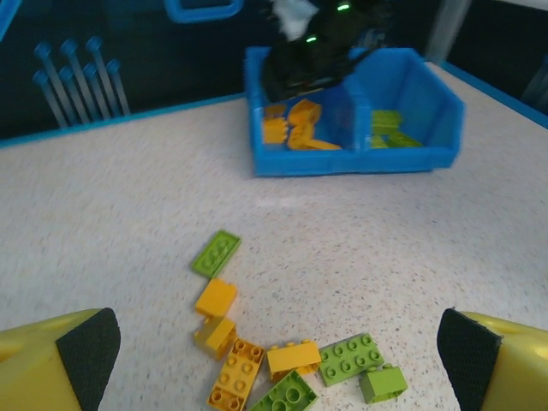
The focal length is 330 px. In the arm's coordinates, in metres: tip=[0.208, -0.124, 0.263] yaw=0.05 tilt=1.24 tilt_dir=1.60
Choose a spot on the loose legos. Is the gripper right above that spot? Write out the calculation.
Loose legos: pixel (235, 372)
Where the gripper would land: below the picture
Error right in the picture: about -0.024 m
Error up in the picture: about 0.061 m
Picture right, in the arm's axes = (cos(yaw), sin(yaw)) = (cos(0.05), sin(0.05)) = (0.999, 0.050)
Picture up, in the arm's axes = (-sin(yaw), cos(yaw)) = (-0.050, 0.999)
Move = error right * picture right + error up * picture up = -0.024 * (0.999, 0.050) + 0.061 * (-0.050, 0.999) = (-0.027, 0.060) m
New position = tip + move = (0.208, -0.124) + (-0.027, 0.060) = (0.181, -0.064) m
Length of the move = sqrt((-0.027)^2 + 0.060^2) = 0.066 m
Lined up (within 0.02 m)? 0.066 >= 0.02, so no
